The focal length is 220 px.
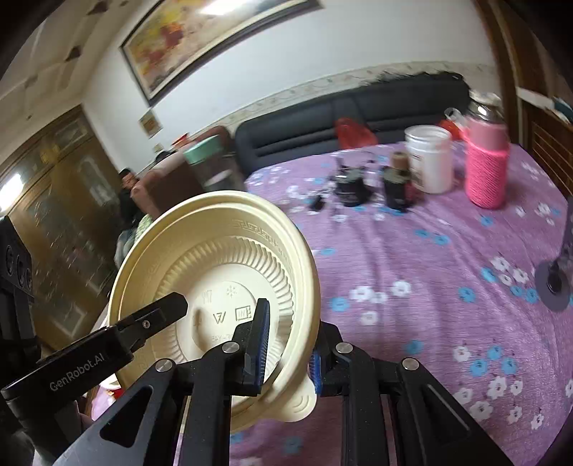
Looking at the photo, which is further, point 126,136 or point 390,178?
point 126,136

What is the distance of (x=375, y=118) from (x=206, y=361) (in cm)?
144.1

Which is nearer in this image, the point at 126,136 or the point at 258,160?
the point at 258,160

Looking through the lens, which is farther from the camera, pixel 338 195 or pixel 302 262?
pixel 338 195

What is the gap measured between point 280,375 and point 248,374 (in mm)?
13

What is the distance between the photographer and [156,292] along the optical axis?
0.497 feet

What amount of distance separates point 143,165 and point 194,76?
1.539 meters

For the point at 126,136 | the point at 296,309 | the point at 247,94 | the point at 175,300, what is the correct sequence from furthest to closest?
1. the point at 126,136
2. the point at 247,94
3. the point at 175,300
4. the point at 296,309

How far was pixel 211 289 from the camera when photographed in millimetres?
154

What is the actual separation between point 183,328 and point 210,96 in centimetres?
204.1

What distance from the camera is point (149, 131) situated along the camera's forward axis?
6.421 feet

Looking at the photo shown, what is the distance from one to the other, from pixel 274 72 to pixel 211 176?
145.8 centimetres

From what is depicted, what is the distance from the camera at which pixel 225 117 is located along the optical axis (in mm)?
1665

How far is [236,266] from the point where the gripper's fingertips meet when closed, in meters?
0.047

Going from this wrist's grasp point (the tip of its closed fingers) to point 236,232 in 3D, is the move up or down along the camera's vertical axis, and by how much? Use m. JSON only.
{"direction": "up", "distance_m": 0.046}

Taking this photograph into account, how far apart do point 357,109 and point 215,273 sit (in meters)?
1.386

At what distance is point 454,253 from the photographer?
227mm

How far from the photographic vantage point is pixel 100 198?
7.392 ft

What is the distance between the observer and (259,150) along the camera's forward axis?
1.515 m

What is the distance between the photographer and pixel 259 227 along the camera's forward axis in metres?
0.130

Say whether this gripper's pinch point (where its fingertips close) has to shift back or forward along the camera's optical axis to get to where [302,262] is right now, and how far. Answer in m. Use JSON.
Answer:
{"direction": "back", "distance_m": 0.033}

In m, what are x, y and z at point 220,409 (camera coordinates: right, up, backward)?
(-0.018, -0.046, -0.048)

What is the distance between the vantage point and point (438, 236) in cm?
25.8

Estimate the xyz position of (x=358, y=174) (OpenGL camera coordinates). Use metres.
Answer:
(0.135, 0.132, -0.364)

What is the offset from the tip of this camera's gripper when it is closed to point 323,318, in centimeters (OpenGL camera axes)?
(4.7, -4.9, -12.4)

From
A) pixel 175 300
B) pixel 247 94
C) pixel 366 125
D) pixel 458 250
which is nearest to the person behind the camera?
pixel 175 300

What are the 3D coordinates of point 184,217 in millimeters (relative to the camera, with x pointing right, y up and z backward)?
(-72, 22, -149)
